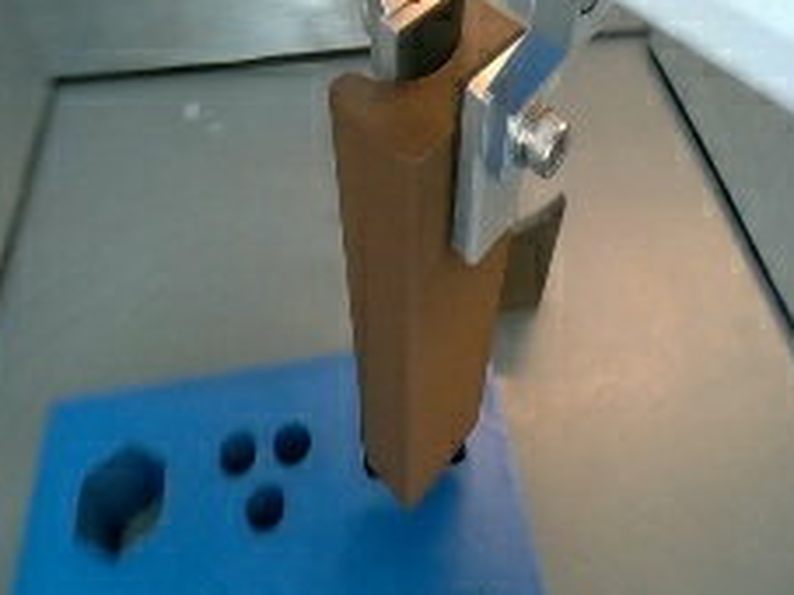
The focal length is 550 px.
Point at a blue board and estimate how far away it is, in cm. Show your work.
Pixel: (187, 537)
Edge pixels: (26, 551), (529, 551)
Apparent size = 529 − 26 = 503 px
True size ≈ 22.6 cm
Distance = focal length × true size ÷ apparent size = 550 × 22.6 ÷ 503 = 24.7 cm
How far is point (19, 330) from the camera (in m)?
0.355
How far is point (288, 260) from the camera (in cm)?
38.9
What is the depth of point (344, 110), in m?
0.131
